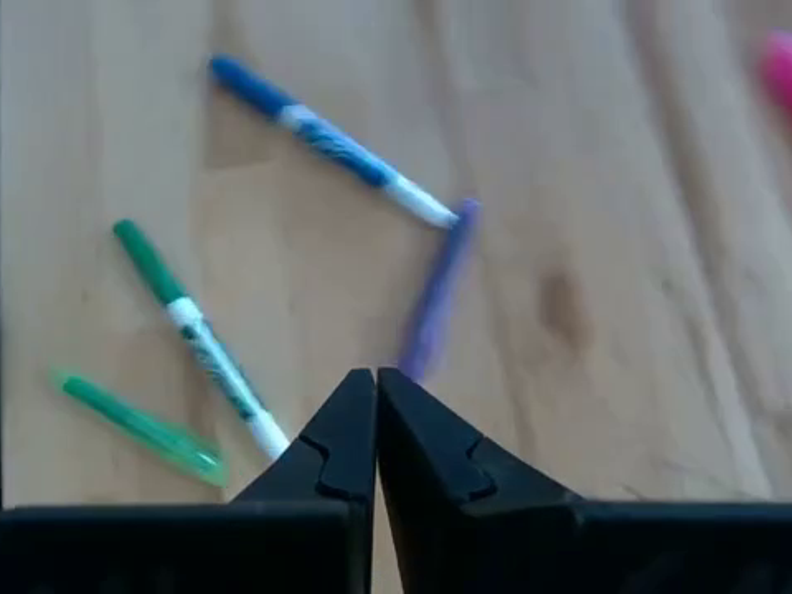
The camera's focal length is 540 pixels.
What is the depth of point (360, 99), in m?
0.258
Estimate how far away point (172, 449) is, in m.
0.226
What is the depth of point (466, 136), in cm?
25.1
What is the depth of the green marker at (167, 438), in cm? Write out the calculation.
Actual size ≈ 8.1 cm
Edges: (71, 375), (225, 477)
Size in the image = √((225 - 71)² + (477 - 375)²) = 185 px
Depth = focal length · actual size / size in the image = 540 · 8.1 / 185 = 23.6 cm
